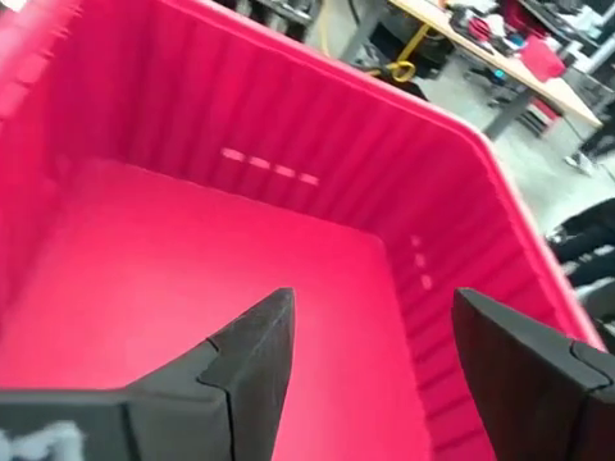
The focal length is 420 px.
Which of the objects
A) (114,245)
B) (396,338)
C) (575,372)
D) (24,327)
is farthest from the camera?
(396,338)

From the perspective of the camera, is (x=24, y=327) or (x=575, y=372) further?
(x=24, y=327)

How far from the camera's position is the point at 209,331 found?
391mm

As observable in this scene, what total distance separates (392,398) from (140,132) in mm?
382

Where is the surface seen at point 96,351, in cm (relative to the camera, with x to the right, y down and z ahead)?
(-16.7, 9.6, 33.7)

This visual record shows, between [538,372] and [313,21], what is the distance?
223.7cm

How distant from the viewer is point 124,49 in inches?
14.62

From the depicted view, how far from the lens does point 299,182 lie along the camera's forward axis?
1.654 ft

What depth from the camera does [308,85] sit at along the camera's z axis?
1.340 feet

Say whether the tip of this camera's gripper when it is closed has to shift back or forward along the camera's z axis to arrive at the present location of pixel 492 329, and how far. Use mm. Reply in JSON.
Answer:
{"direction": "back", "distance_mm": 28}

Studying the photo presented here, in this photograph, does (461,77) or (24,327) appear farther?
(461,77)

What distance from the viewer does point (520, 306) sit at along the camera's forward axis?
1.167 ft

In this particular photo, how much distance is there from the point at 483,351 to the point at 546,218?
10.841ft

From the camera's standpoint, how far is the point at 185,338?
1.230 ft

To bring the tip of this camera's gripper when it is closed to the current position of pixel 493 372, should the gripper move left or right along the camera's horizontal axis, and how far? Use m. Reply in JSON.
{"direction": "right", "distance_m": 0.020}

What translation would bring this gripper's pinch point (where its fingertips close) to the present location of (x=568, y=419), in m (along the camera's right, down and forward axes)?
(0.021, 0.009, -0.049)

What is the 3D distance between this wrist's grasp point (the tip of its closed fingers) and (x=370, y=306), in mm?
399

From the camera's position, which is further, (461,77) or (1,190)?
(461,77)

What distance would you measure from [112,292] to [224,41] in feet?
0.798

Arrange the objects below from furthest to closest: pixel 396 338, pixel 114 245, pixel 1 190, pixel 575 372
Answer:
pixel 396 338
pixel 114 245
pixel 1 190
pixel 575 372

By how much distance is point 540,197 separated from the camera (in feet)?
10.114

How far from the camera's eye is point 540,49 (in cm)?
229.3

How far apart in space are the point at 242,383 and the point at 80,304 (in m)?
0.344

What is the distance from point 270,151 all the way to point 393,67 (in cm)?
171.2

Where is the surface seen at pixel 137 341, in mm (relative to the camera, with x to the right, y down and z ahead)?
(-142, 93, 357)

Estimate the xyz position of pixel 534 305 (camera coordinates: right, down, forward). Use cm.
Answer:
(19.6, 6.4, 34.3)

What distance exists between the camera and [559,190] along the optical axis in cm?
339.8
